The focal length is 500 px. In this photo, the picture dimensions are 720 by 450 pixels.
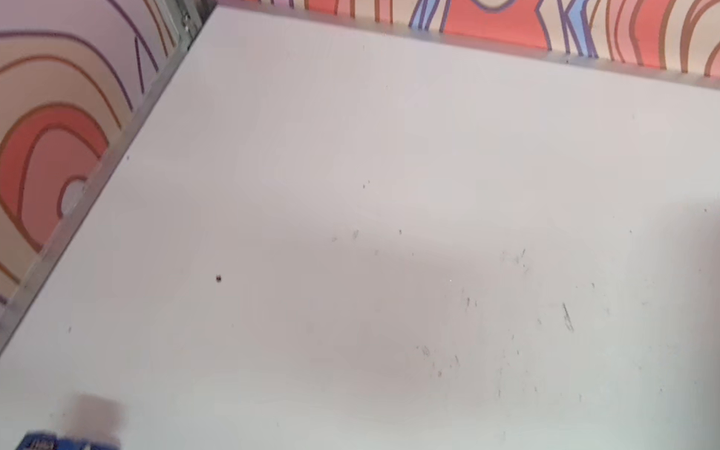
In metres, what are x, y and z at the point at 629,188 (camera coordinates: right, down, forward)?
(0.185, -0.023, 0.322)

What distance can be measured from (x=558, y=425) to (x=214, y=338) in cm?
19.5

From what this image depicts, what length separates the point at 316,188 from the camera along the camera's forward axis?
34.5 centimetres

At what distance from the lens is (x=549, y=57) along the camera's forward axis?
15.85 inches

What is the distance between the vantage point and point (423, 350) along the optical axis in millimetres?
275

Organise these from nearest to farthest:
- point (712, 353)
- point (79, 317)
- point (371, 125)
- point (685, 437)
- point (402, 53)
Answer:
1. point (685, 437)
2. point (712, 353)
3. point (79, 317)
4. point (371, 125)
5. point (402, 53)

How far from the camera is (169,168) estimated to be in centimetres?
36.7

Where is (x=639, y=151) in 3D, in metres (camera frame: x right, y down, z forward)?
(0.202, -0.049, 0.340)

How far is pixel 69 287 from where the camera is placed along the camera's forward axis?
12.62 inches

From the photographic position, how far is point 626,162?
335 mm

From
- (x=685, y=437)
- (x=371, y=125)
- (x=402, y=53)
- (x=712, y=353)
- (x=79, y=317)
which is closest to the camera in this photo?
(x=685, y=437)

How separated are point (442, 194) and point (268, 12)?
241 mm

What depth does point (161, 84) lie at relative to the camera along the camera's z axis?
426 millimetres

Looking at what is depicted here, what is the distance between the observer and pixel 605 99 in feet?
1.22

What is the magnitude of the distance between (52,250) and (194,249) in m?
0.11

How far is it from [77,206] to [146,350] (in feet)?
0.48

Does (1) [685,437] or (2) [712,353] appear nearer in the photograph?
(1) [685,437]

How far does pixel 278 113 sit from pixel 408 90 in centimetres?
9.9

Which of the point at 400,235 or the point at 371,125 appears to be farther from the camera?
the point at 371,125

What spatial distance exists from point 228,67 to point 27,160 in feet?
0.49

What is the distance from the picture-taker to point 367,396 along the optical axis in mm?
265

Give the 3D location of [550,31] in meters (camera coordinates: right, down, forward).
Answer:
(0.164, -0.153, 0.417)

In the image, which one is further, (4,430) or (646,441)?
(4,430)
